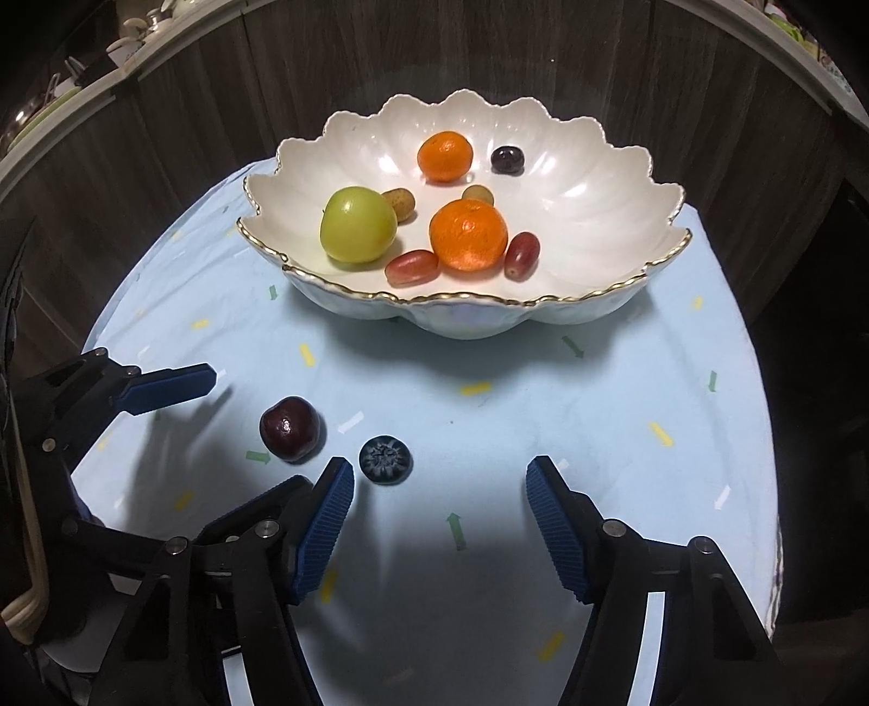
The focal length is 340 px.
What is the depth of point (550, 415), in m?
0.15
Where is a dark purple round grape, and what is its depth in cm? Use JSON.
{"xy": [508, 160], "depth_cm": 24.1}
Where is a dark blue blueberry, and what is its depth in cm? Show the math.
Position in the image: (384, 456)
Edge pixels: (359, 459), (411, 459)
Apparent span = 411 − 359 = 52 px
Physical span ≈ 2.2 cm
Distance = focal length × physical span ÷ apparent span = 340 × 2.2 ÷ 52 = 14.4 cm
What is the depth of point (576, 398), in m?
0.15
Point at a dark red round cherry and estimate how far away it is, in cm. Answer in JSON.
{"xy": [288, 425], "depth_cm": 13.4}
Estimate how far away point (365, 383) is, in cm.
16.5
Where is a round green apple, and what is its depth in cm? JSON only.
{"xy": [357, 226], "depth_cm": 16.6}
